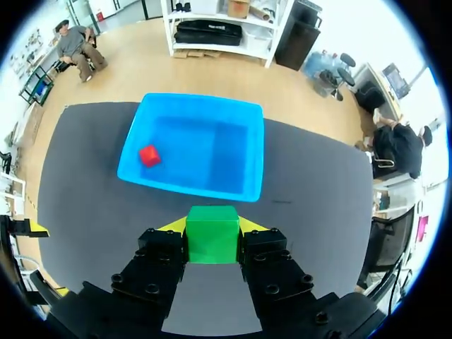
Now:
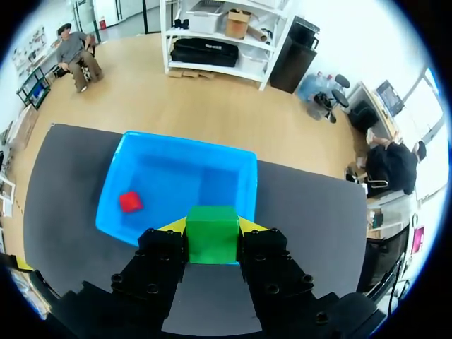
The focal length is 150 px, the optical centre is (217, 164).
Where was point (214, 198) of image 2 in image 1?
[226, 150]
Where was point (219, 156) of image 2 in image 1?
[230, 110]
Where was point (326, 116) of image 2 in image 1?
[333, 94]
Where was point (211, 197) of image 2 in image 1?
[223, 149]
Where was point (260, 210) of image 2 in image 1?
[269, 162]
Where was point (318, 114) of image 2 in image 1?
[324, 91]
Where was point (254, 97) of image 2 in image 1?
[260, 73]
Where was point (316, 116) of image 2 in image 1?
[322, 93]
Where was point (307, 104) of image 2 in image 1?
[313, 81]
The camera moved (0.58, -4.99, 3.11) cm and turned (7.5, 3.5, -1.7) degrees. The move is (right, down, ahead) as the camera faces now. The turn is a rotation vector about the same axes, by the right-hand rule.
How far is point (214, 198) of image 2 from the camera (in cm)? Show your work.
In image 1: (226, 150)
Lens distortion: small
Corrected for the turn = (226, 150) rotated by (-7.5, -3.5, 1.7) degrees = (217, 170)
Shift in y = 170 − 198 = -28 px
Pixels from centre = 170 − 164 = 6 px
Depth = (focal length × move down − pixels from centre × move ahead) ÷ shift = (150 × (-4.99) − 6 × 3.11) ÷ (-28) = (-748.5 − 18.66) ÷ (-28) = -767.16 ÷ (-28) = 27.4 cm
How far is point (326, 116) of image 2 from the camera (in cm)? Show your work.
In image 1: (333, 94)
Lens distortion: too large to triangulate
Depth ≈ 150.4 cm
